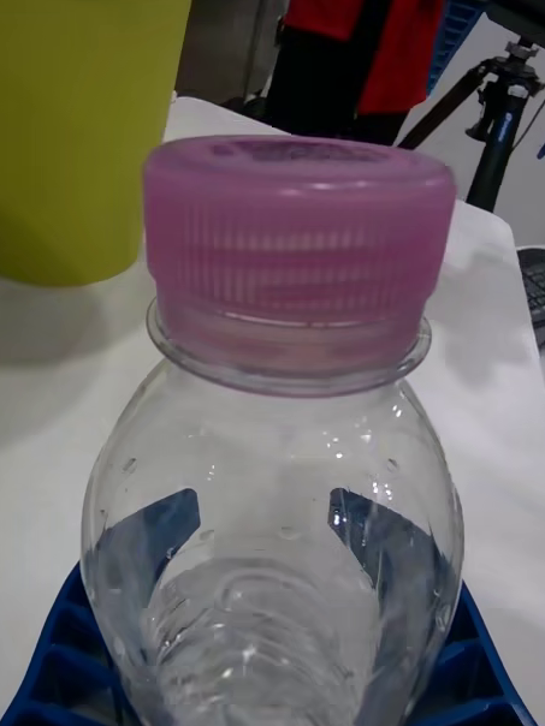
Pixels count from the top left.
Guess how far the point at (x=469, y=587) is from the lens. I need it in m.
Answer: It's about 0.303 meters away.
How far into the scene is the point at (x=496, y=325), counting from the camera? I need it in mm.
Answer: 538 millimeters from the camera.
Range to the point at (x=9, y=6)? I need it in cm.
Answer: Roughly 24.3 centimeters.
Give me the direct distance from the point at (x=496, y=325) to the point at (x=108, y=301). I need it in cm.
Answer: approx 41.8 centimeters
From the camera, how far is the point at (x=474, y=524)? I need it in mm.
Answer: Around 339 millimeters.
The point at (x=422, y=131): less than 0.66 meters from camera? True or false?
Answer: false
